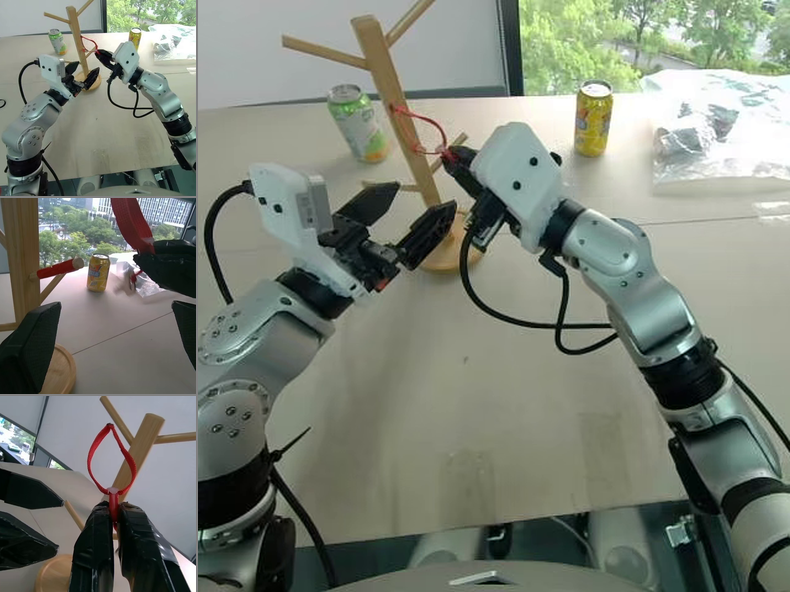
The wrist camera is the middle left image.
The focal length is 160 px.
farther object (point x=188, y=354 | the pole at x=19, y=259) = pole at x=19, y=259
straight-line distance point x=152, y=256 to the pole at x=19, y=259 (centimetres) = 12.5
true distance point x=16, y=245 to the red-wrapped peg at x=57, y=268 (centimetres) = 4.7
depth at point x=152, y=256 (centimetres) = 10.9
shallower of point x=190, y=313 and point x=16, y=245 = point x=190, y=313
